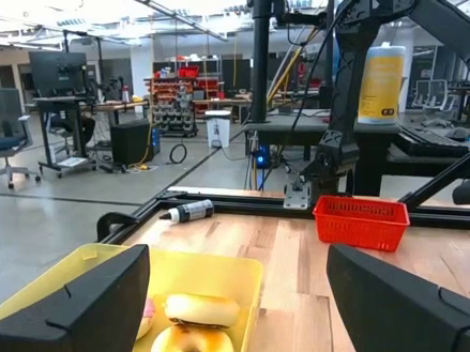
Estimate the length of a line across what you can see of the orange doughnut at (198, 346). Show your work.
Actual size: about 8.1 cm
Opposite edges: (154, 340), (234, 350)
Size in pixels = sqrt((234 - 154)^2 + (350 - 340)^2) = 81 px
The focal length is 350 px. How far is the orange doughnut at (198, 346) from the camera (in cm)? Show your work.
Distance = focal length * actual size / size in pixels = 350 * 8.1 / 81 = 35.0 cm
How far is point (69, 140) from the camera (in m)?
5.265
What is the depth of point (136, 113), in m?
5.512
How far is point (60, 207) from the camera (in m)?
3.381
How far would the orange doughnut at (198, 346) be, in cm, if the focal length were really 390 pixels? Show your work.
Distance = focal length * actual size / size in pixels = 390 * 8.1 / 81 = 39.0 cm
